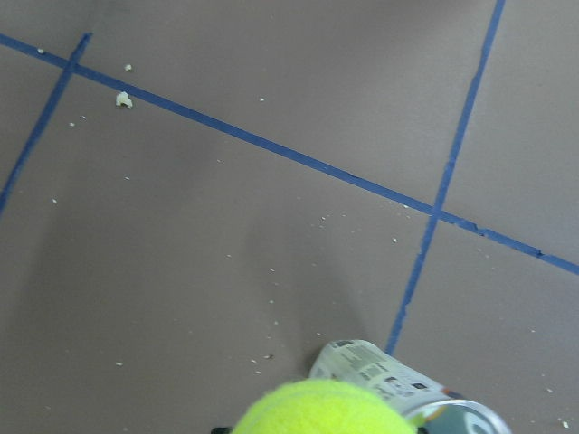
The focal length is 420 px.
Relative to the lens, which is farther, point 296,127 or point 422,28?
point 422,28

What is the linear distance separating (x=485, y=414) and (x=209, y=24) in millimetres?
416

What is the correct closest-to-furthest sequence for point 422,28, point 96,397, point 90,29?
point 96,397, point 90,29, point 422,28

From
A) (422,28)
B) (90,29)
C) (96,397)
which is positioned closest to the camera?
(96,397)

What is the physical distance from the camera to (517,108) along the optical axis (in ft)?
1.54

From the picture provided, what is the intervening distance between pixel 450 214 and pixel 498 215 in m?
0.06

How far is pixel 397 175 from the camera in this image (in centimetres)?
44.3

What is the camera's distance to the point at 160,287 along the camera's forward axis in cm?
40.1

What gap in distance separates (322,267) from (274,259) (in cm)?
4.9

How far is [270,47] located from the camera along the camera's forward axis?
1.445 ft

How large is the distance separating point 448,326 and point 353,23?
33.7 cm

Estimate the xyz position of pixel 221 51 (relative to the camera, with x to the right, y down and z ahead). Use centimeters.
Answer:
(-7.1, -17.4, 43.3)

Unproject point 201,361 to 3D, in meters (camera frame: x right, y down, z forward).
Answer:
(-0.084, 0.134, 0.399)

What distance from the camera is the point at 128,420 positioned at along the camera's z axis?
0.39 meters

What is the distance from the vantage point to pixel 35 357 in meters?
0.38

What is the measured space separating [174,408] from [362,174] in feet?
0.96

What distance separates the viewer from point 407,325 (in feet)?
1.41

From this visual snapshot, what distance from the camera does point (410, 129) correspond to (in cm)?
45.1

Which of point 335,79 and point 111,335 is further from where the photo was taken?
point 335,79

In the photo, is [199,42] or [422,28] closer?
[199,42]

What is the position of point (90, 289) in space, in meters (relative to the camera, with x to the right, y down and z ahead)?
(-0.186, 0.066, 0.393)

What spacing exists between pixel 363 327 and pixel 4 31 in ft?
1.50

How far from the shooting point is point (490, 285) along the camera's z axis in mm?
444
